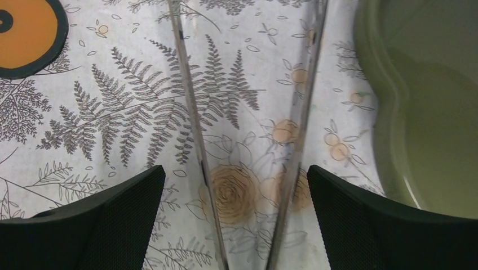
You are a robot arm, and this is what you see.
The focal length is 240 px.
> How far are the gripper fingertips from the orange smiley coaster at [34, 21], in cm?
I'd put it at 19.7cm.
